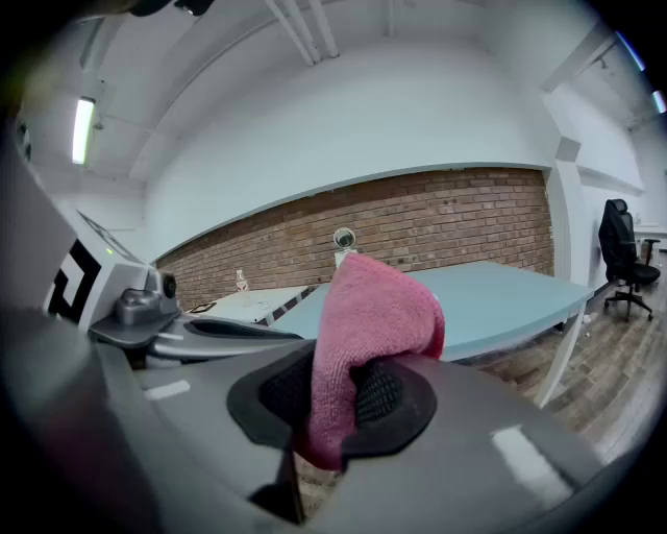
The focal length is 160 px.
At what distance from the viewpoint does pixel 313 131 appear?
35.76 inches

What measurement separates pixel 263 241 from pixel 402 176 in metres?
1.183

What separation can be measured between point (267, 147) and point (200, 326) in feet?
4.523

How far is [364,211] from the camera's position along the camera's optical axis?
1.034m

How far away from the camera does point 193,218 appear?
1.296 meters

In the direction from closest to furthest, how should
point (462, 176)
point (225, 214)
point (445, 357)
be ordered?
point (445, 357) < point (462, 176) < point (225, 214)

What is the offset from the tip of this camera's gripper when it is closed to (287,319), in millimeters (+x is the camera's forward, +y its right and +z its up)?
(487, -187, -169)

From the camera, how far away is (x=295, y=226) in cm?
117.0

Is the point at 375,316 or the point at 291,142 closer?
the point at 375,316

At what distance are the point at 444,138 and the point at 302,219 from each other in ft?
3.708

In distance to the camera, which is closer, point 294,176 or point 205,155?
point 294,176

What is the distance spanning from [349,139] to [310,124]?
13.23 inches

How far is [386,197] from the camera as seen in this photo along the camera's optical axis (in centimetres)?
98.6

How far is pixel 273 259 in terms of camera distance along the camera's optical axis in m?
1.250

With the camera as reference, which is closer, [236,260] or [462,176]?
[462,176]

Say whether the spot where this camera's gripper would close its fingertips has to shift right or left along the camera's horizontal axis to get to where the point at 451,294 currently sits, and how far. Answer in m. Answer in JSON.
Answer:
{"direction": "right", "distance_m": 0.444}

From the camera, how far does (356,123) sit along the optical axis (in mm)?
835

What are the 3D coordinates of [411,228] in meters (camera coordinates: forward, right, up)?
(0.970, 0.497, 0.231)

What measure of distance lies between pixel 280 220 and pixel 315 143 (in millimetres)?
627

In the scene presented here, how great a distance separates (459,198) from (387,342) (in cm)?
122.0

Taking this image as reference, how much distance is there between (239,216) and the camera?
45.87 inches

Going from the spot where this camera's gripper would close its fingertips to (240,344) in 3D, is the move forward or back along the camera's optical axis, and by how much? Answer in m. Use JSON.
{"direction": "back", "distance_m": 0.026}

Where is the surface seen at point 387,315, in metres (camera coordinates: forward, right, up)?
(0.085, 0.029, -0.029)

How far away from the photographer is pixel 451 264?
92.2 centimetres

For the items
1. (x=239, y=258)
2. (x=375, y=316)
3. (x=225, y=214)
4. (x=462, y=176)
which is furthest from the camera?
(x=239, y=258)

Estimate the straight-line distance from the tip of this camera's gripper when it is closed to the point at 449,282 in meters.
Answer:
0.762

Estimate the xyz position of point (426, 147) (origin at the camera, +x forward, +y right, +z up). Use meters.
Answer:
(0.761, 0.560, 0.717)
